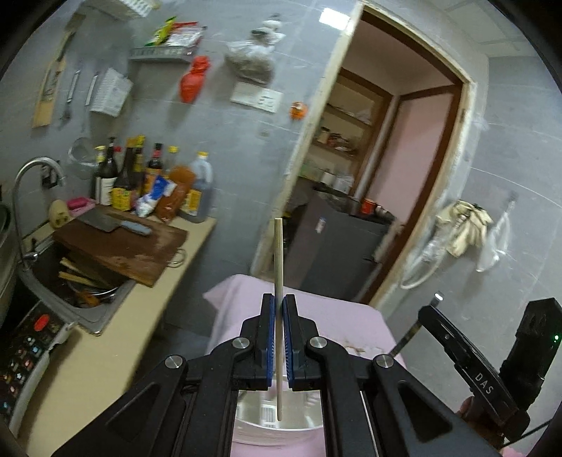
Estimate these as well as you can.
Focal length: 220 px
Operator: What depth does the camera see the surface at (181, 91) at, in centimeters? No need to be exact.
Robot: 55
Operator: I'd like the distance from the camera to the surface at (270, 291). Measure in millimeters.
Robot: 559
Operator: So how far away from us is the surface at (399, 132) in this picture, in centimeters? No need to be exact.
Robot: 149
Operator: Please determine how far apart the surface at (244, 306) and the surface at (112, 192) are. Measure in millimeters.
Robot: 590
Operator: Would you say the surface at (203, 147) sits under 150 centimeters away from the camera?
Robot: Yes.
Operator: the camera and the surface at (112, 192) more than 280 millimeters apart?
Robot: Yes.
